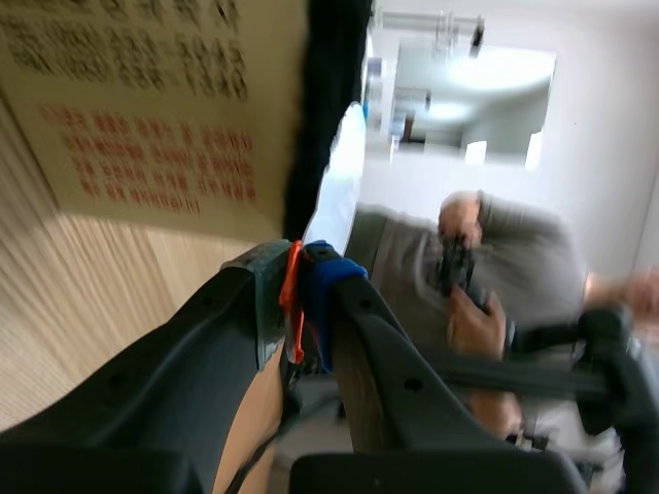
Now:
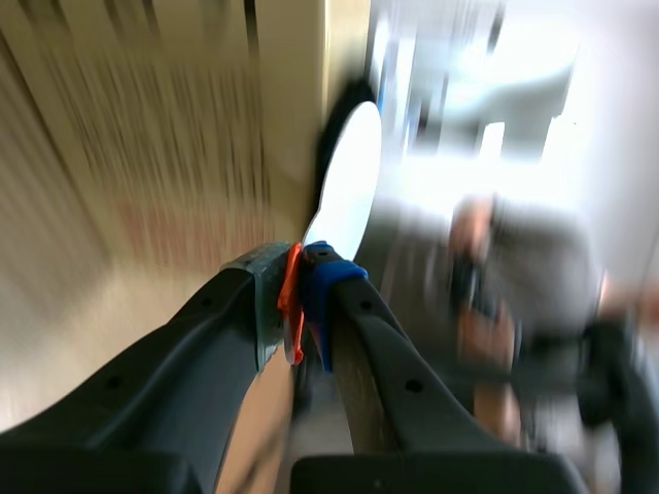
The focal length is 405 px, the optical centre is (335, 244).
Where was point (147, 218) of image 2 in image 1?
[100, 159]
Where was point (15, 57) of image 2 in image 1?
out of view
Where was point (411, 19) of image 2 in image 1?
[392, 37]
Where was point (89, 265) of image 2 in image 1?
[31, 223]
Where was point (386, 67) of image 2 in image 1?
[369, 84]
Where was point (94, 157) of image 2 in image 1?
[30, 75]
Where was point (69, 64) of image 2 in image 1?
out of view
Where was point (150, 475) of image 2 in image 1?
on the gripper
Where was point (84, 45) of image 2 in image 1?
out of view
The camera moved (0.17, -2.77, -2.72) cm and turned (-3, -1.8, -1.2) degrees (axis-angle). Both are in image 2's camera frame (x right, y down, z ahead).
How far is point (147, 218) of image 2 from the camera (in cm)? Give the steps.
Match in image 1: (100, 159)
Lens distortion: small
Corrected for the turn = (100, 159) rotated by (3, 1.8, 1.2) degrees = (116, 134)
Shift in y = 134 − 218 = -84 px
Pixels from centre = 134 − 244 = -110 px
Depth = (focal length × move down − pixels from centre × move ahead) / shift = (405 × (-2.77) − (-110) × (-2.72)) / (-84) = (-1121.85 − 299.2) / (-84) = -1421.05 / (-84) = 16.9 cm
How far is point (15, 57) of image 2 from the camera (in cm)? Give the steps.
Match in image 1: out of view, so can't triangulate
Depth ≈ 12.5 cm
